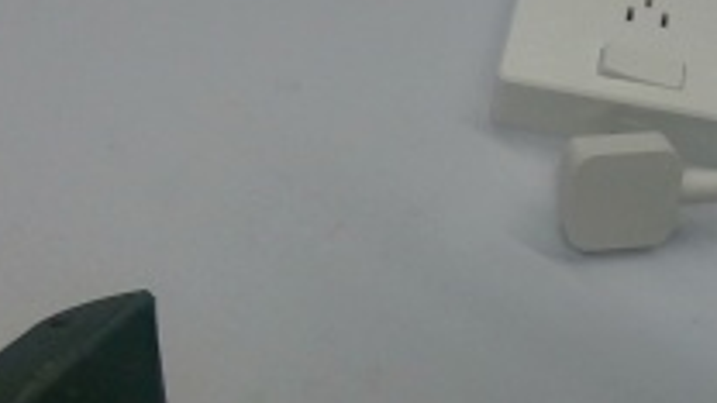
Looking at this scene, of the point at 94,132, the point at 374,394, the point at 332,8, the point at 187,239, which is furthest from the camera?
the point at 332,8

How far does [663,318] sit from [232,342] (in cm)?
13.5

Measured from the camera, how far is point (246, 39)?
1.019 ft

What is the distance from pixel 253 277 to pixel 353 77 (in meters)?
0.09

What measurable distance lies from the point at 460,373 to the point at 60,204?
0.15 meters

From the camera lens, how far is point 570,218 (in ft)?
0.77

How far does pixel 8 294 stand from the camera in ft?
0.82

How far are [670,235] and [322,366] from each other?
0.408 ft

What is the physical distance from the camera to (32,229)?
0.866ft

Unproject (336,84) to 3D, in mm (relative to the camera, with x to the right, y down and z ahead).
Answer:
(-7, -44, 293)

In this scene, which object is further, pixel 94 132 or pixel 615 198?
pixel 94 132

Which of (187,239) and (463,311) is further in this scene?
(187,239)

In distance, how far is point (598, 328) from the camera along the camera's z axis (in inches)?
8.92

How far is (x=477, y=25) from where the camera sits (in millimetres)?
308

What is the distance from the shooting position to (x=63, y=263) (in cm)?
25.5

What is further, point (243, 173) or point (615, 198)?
point (243, 173)

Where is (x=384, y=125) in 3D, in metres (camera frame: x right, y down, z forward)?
(0.011, -0.027, 0.280)

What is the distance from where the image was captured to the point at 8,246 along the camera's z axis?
0.856 feet

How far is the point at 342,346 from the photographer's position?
23.0 centimetres

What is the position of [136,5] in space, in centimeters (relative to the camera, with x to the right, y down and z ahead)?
(-8.8, -7.8, 32.5)

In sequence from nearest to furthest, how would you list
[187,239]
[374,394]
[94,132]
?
[374,394], [187,239], [94,132]

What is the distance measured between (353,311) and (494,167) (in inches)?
2.94

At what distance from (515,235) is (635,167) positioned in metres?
0.05
